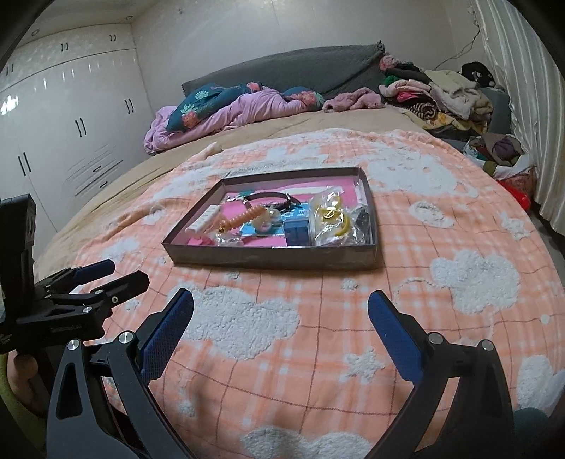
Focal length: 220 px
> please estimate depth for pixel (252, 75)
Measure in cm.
173.4 cm from the camera.
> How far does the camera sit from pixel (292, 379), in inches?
Estimated at 6.4 in.
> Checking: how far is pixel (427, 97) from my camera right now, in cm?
About 106.5 cm.
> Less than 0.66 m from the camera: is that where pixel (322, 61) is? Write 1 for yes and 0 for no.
0
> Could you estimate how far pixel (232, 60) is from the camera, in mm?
About 1775 mm.
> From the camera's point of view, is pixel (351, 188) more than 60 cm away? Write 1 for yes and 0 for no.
0
